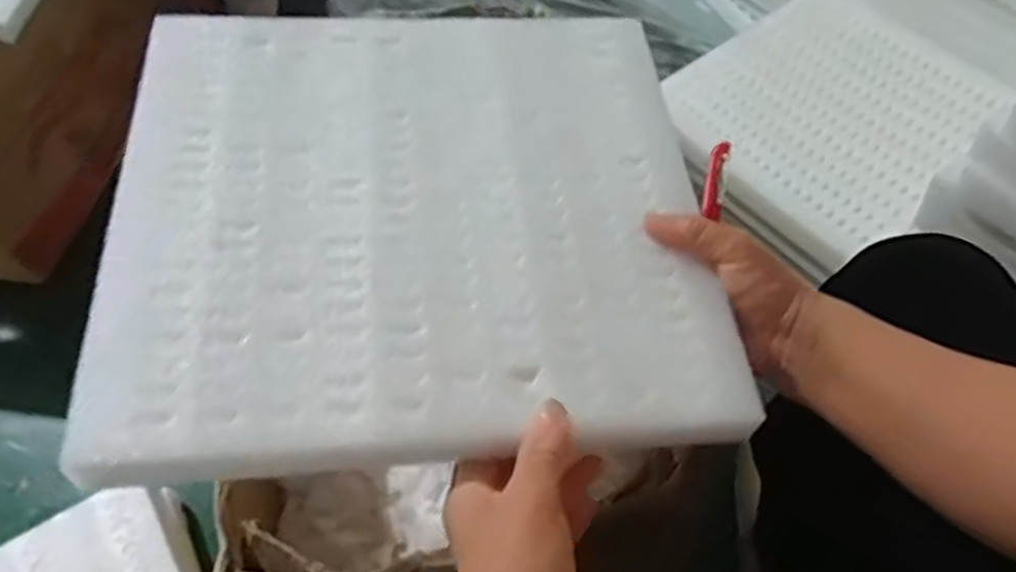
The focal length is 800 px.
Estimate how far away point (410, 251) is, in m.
0.476
